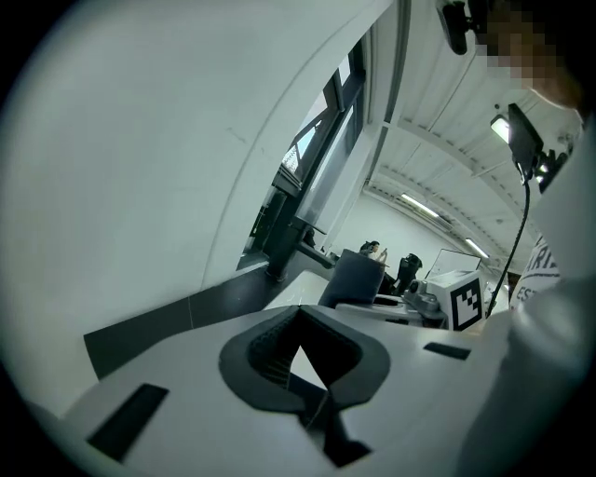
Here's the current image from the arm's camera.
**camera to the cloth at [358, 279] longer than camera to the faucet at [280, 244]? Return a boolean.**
False

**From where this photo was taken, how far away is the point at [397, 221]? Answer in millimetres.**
3895 mm

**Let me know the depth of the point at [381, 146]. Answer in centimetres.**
224.4 cm

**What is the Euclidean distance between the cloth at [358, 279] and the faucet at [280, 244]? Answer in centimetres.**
25.5 cm

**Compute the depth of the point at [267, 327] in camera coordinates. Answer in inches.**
2.8 in

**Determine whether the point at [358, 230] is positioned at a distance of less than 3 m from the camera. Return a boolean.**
False

